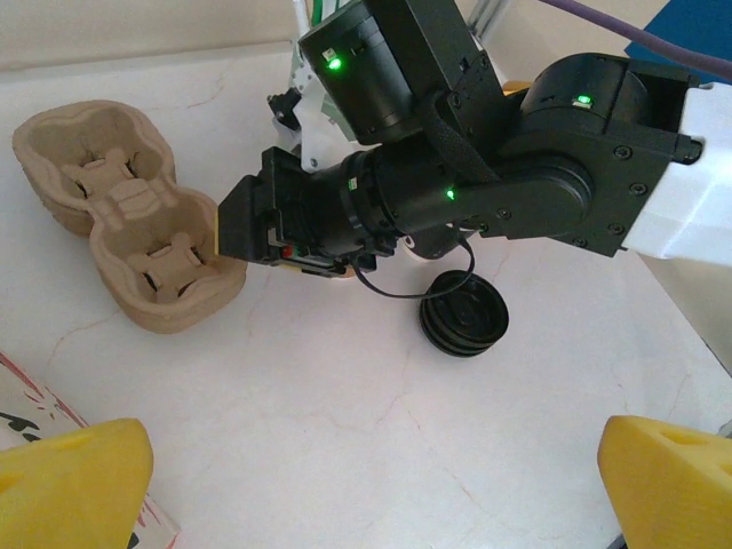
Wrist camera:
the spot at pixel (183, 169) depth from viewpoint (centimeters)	48.9
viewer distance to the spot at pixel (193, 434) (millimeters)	383
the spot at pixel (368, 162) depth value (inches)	10.2
